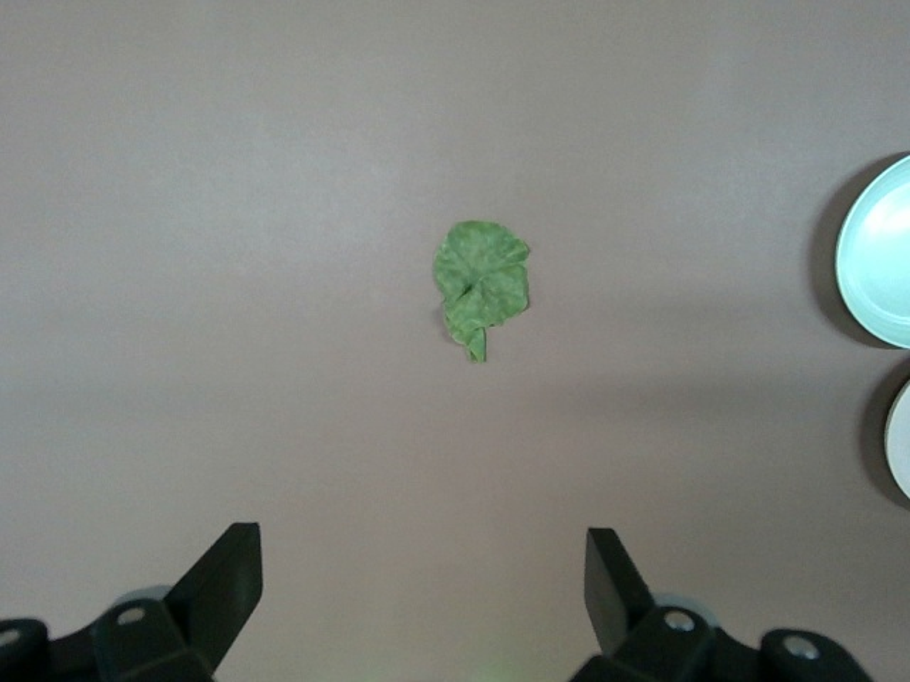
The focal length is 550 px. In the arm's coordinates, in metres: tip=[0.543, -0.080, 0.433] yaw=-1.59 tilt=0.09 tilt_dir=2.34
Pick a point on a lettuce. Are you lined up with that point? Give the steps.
Lettuce: at (481, 280)
Going straight down, the gripper lands at: (475, 343)
Gap right in the picture ≈ 0.008 m
Gap up in the picture ≈ 0.068 m
Picture right, in the arm's axes = (cos(yaw), sin(yaw)) = (cos(-1.59), sin(-1.59)) = (-0.019, -1.000)
Picture up, in the arm's axes = (-sin(yaw), cos(yaw)) = (1.000, -0.019)
Move = gap right * picture right + gap up * picture up = 0.008 * (-0.019, -1.000) + 0.068 * (1.000, -0.019) = (0.068, -0.009) m
New position = tip + move = (0.543, -0.080) + (0.068, -0.009) = (0.611, -0.089) m
Length of the move = sqrt(0.068^2 + (-0.009)^2) = 0.069 m
Lined up (within 0.02 m)? 0.069 >= 0.02, so no
